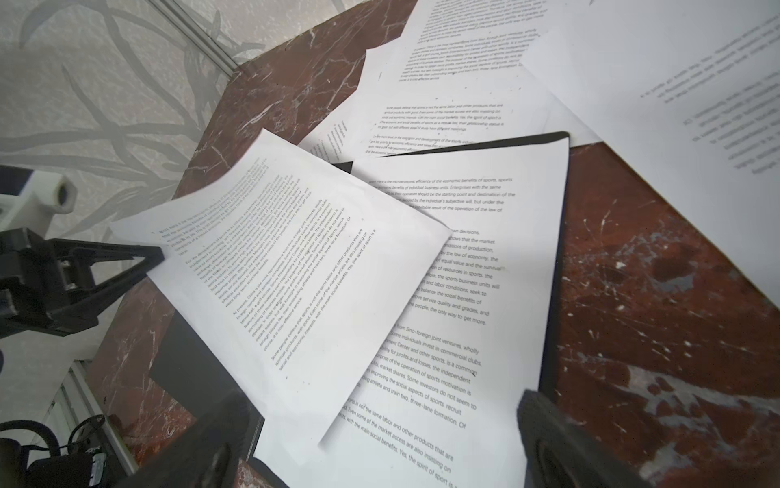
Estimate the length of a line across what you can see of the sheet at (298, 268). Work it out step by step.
Real size ≈ 22.4 cm
Opposite edges: (205, 343), (389, 197)
Size in the image = √((389 − 205)² + (343 − 197)²) = 235 px
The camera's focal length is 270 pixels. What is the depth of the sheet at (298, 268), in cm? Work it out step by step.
Depth = focal length × real size ÷ size in the image = 270 × 22.4 ÷ 235 = 25.7 cm
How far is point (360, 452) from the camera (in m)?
0.207
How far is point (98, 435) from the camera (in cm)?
39.8
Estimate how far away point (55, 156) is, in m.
0.521
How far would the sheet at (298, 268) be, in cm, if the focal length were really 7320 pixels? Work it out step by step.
Depth = focal length × real size ÷ size in the image = 7320 × 22.4 ÷ 235 = 697.7 cm
